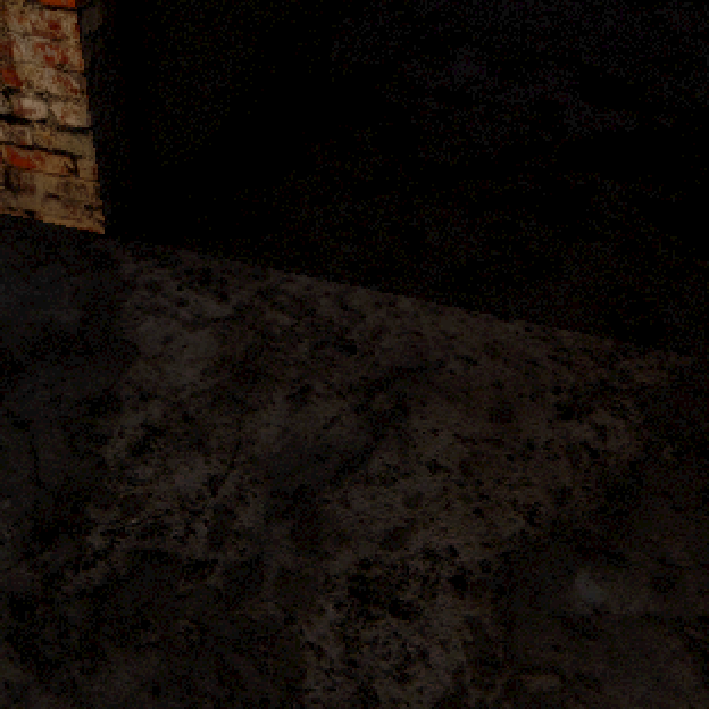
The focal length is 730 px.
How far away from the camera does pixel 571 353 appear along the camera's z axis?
2356 mm

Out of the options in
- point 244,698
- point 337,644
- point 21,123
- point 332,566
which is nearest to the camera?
point 244,698

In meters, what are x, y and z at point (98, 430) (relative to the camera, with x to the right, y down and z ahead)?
(-0.70, 0.21, 1.88)

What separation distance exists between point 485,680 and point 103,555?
85 centimetres

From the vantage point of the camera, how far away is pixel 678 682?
1.58m

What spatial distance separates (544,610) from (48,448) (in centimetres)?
124

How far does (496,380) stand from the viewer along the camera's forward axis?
87.4 inches

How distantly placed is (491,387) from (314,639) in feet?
3.14

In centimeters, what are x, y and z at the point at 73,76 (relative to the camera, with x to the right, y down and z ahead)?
(-92, -90, 223)

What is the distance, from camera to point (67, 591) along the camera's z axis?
4.97ft

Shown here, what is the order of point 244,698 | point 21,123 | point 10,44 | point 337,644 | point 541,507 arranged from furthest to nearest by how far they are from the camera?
1. point 21,123
2. point 10,44
3. point 541,507
4. point 337,644
5. point 244,698

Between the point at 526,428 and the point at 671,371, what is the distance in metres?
0.55

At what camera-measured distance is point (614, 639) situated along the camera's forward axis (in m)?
1.64

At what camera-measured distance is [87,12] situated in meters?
2.15

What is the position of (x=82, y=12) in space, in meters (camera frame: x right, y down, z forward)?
(-0.85, -1.06, 2.13)

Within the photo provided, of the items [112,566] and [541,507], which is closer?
[112,566]

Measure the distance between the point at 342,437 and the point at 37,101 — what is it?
1.53 metres

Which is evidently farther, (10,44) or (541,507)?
(10,44)

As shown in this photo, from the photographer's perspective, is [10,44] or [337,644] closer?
[337,644]

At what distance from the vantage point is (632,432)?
6.96 feet

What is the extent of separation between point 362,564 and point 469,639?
0.88ft

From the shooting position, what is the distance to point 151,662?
4.70 ft

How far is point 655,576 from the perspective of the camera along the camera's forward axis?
177 cm
